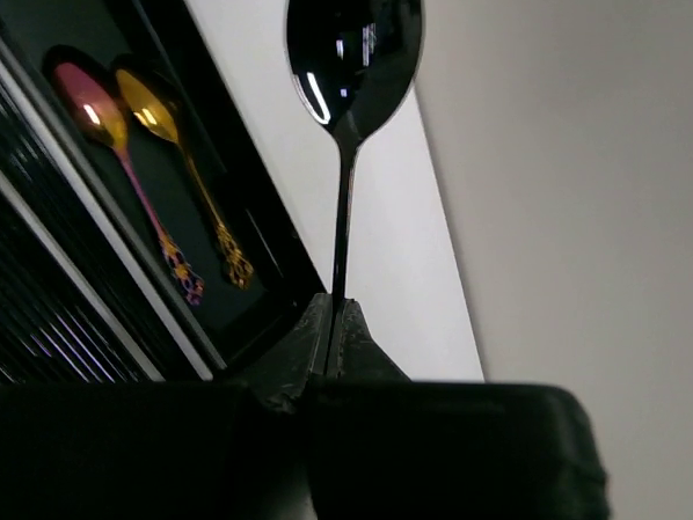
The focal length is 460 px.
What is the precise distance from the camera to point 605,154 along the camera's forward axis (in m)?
0.342

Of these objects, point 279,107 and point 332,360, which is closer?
point 332,360

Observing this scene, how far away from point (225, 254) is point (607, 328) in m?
0.357

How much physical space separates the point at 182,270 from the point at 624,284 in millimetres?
360

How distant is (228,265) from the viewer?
31.6cm

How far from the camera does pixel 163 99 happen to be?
267 mm

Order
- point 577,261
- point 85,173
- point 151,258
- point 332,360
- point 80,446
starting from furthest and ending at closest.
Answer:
point 577,261 > point 151,258 > point 85,173 > point 332,360 > point 80,446

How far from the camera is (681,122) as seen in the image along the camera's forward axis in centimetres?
29.5

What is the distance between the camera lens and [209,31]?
0.963ft

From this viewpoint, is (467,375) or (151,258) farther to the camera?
(467,375)

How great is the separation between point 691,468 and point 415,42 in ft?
1.721

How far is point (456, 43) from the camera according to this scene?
0.380 m

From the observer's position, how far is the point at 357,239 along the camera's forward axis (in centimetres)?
40.9

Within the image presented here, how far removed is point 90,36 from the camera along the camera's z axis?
0.244 metres

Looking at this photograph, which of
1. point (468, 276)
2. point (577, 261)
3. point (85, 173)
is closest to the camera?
point (85, 173)

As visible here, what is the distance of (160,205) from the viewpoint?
28.2 cm

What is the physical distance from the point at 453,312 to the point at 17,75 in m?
0.443

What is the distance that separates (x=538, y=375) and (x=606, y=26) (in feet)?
1.246

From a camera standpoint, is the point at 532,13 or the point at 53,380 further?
the point at 532,13

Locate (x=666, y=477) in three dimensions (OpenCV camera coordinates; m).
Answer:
(0.340, 0.231, 0.472)

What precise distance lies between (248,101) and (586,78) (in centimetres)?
24.3

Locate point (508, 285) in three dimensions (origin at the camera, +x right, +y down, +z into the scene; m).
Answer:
(0.175, 0.028, 0.489)

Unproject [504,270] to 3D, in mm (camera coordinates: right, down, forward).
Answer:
(168, 11, 481)
